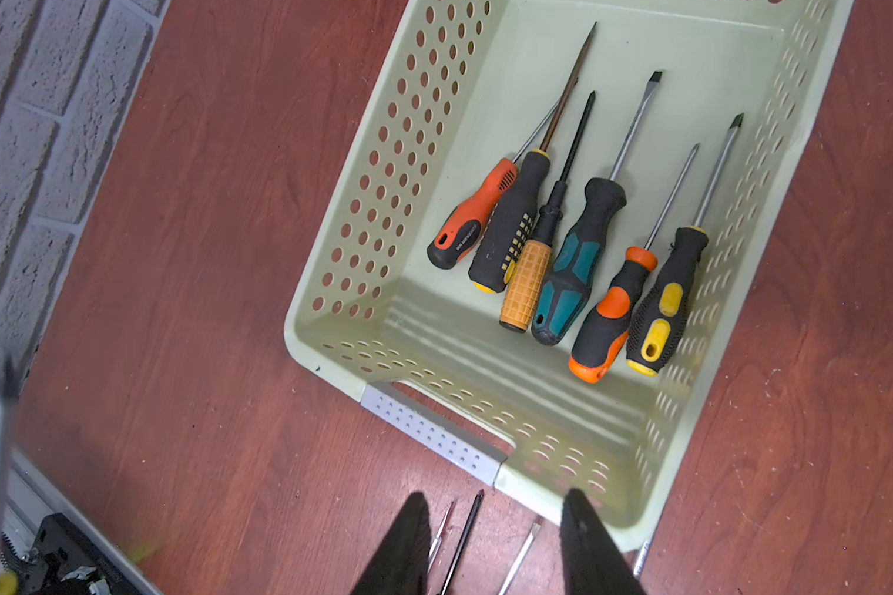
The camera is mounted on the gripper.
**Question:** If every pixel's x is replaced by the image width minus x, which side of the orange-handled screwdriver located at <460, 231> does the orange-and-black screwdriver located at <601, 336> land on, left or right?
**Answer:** left

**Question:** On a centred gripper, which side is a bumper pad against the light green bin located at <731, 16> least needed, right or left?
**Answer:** left

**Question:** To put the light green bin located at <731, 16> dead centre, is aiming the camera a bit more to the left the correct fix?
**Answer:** no

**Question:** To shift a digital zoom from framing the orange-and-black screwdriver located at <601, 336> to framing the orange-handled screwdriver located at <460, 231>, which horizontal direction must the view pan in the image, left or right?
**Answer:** left

